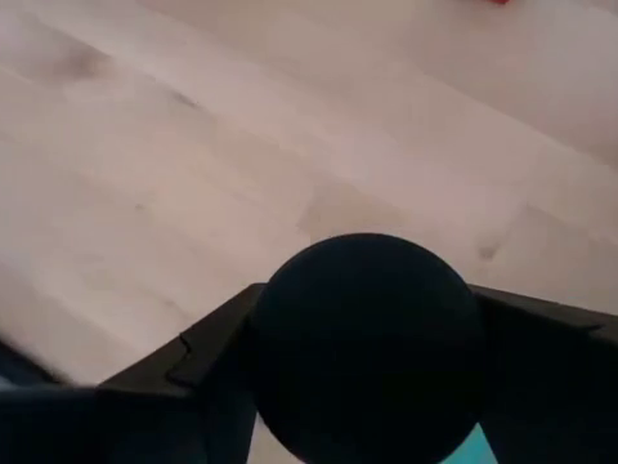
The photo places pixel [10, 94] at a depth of 33.9 cm.
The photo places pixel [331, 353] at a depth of 7.8 cm.
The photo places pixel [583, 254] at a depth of 27.7 cm.
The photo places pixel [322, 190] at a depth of 30.2 cm.
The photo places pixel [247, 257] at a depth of 30.8 cm.
